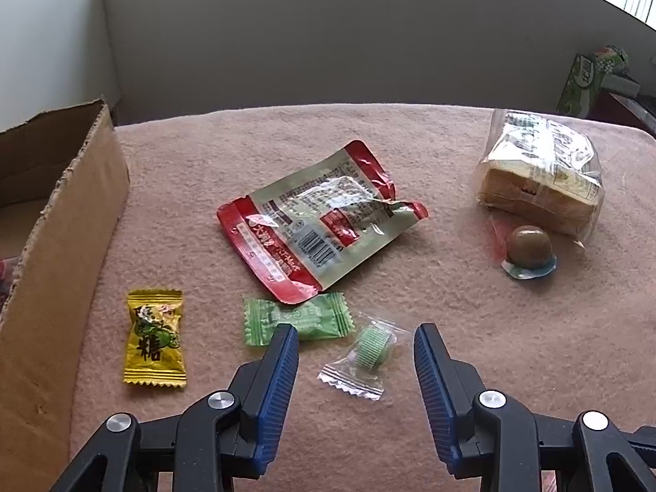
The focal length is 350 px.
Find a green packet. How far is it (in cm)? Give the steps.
Location: (323, 317)
Edge pixels: (244, 323), (350, 315)
Size in pixels = √((350 - 244)² + (323 - 315)²) = 106 px
True size ≈ 4.7 cm
Distance from the camera = focal length × true size / size in pixels = 350 × 4.7 / 106 = 15.5 cm
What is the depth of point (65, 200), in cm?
11.4
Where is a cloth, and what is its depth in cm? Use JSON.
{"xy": [565, 361], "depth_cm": 14.6}
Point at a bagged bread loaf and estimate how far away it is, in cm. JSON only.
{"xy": [540, 172], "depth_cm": 19.1}
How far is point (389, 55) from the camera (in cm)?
66.9
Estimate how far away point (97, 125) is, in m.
0.142
